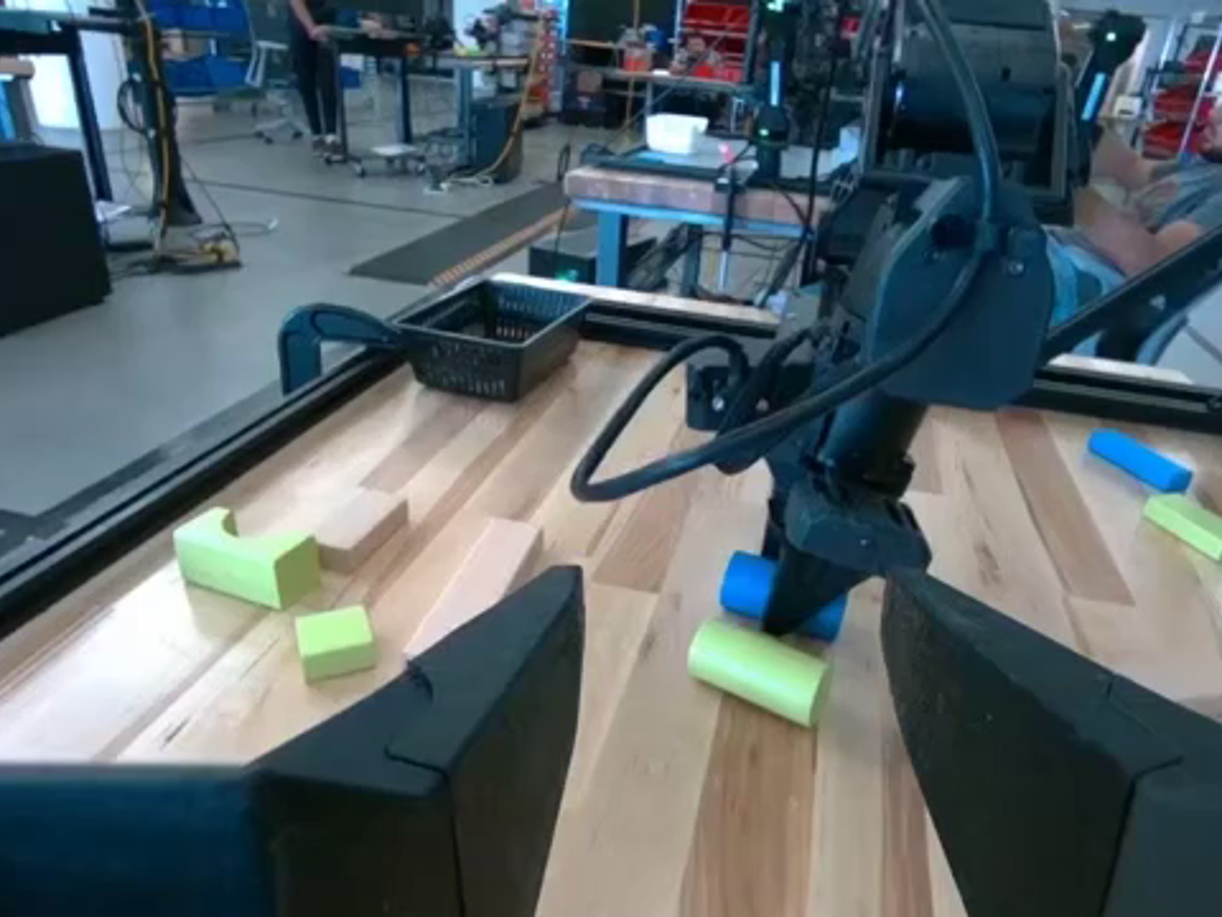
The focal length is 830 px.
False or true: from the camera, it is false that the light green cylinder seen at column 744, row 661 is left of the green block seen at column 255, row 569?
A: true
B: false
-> A
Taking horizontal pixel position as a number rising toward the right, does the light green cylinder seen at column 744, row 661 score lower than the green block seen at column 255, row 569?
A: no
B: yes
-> A
